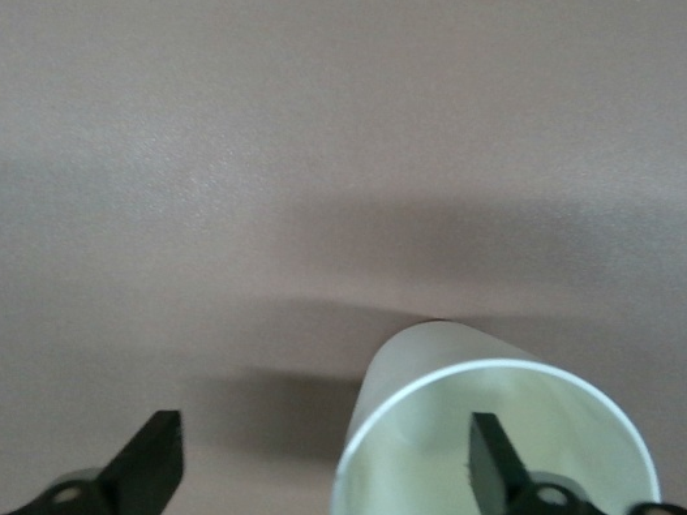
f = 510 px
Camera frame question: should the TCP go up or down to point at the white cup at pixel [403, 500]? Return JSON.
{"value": "down"}
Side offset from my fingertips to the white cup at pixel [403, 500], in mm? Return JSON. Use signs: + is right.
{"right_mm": 26}
